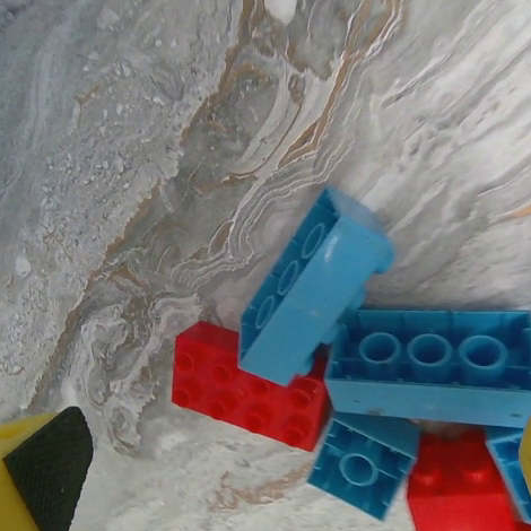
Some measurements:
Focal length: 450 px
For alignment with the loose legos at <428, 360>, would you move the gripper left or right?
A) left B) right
B)
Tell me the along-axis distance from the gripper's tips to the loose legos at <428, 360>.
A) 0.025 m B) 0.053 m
B)
